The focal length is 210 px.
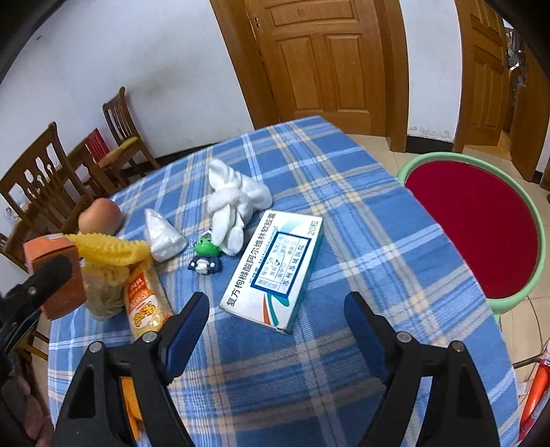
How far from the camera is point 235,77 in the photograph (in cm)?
98.4

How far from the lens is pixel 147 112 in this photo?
1250 mm

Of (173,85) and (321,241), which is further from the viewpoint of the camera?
(173,85)

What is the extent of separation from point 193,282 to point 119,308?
95 mm

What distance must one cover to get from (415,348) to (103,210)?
0.361 metres

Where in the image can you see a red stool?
[478,224]

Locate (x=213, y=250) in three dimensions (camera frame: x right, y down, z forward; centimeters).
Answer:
(-5.2, 1.0, 17.5)

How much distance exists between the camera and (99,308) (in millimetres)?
142

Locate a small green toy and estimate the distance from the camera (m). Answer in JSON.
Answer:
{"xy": [205, 256], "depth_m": 0.175}

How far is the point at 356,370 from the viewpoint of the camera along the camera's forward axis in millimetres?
104

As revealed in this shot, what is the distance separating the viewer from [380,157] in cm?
110.1

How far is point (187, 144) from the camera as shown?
150.0 cm

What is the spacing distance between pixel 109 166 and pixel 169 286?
1.588m

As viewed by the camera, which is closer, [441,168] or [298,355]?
[298,355]

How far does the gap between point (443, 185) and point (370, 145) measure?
3.674ft

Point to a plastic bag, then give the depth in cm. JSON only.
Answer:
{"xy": [162, 234], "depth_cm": 18.8}

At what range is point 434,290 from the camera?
11.9cm

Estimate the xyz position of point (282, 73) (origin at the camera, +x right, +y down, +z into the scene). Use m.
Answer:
(0.049, -1.113, 1.097)

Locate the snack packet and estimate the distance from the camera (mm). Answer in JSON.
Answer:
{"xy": [146, 306], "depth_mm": 143}

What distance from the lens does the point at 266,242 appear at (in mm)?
154
